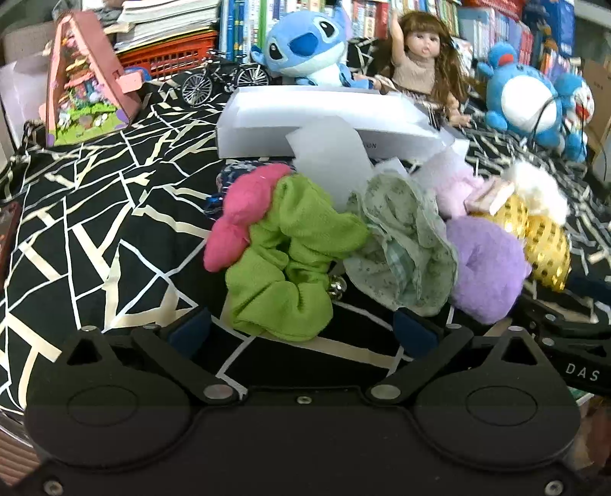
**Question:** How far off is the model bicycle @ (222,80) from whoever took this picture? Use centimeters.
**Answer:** Around 47.1 cm.

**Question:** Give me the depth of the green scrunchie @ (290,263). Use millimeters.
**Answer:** That's 161 mm.

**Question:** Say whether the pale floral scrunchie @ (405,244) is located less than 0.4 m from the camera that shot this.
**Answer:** Yes.

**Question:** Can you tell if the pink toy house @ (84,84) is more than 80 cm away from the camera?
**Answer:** No.

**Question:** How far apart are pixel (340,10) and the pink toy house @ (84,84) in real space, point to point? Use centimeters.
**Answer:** 49.0 cm

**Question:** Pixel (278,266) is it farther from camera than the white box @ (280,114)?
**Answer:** No.

